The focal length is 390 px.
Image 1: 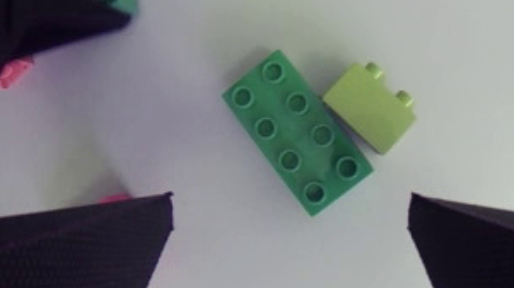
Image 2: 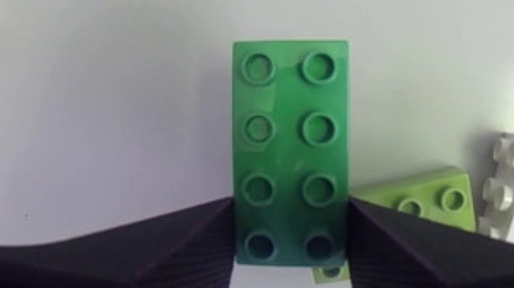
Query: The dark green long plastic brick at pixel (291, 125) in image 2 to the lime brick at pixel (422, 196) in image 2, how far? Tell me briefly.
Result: Looks like 0.057 m.
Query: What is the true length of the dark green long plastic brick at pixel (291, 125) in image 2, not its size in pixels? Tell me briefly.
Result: My estimate is 0.065 m.
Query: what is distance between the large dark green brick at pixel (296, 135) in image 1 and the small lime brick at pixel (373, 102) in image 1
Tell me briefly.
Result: Somewhere around 0.034 m.
